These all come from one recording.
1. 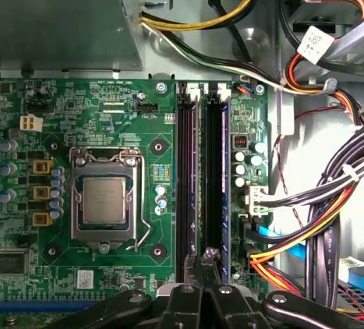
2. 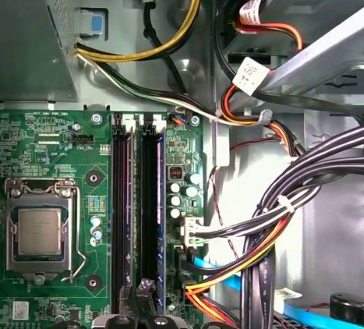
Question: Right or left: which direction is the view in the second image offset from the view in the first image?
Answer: right

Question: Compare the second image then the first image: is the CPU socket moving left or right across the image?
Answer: right

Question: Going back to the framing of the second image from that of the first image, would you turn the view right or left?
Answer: right

